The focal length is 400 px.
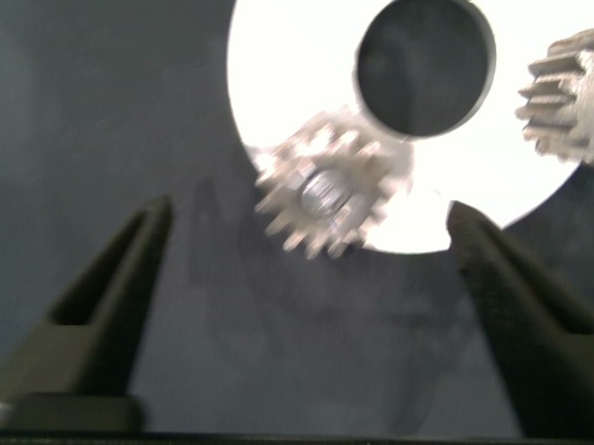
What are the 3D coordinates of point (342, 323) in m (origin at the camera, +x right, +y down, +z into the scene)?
(0.021, 0.046, 0.186)

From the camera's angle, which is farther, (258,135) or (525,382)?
(258,135)

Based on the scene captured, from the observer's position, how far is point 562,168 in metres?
0.16

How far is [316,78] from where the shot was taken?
0.15 metres

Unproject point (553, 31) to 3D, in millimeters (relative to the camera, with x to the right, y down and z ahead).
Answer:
(90, -67, 144)

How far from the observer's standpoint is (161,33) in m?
0.15

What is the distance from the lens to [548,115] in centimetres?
12.7

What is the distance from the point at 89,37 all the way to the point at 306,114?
9.0 cm

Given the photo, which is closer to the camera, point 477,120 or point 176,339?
point 477,120

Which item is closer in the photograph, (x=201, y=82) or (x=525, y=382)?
(x=525, y=382)

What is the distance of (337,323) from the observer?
186mm

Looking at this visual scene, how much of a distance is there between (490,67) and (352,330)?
12.2 cm

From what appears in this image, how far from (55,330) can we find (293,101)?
0.11 metres

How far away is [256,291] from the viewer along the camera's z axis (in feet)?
0.60

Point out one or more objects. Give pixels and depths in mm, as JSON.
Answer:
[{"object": "gear", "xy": [326, 184], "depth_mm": 121}]

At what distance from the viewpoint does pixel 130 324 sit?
0.09 m

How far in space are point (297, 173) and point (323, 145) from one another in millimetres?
11

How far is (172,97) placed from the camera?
0.16 metres
